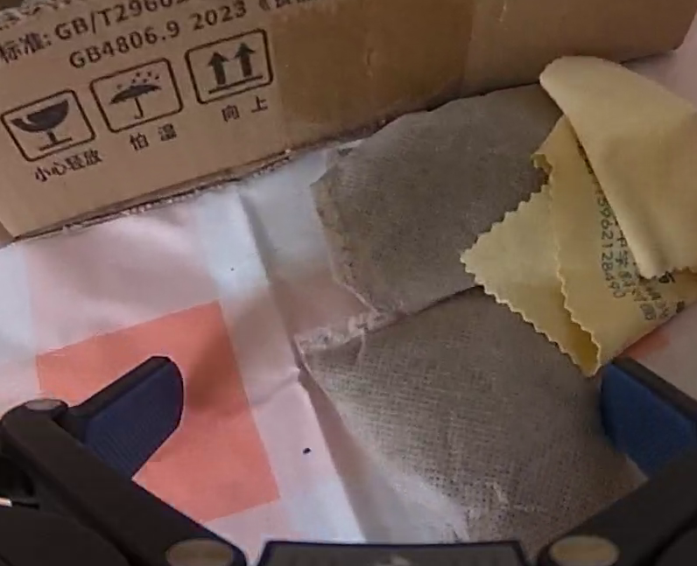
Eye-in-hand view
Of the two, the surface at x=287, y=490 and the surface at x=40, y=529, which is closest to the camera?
surface at x=40, y=529
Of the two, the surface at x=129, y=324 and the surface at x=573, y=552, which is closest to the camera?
surface at x=573, y=552
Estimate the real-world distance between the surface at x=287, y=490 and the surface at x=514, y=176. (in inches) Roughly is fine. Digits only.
4
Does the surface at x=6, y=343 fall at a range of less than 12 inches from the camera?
Yes
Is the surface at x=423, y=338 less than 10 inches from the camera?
Yes
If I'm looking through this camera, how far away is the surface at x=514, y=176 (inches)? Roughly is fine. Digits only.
7
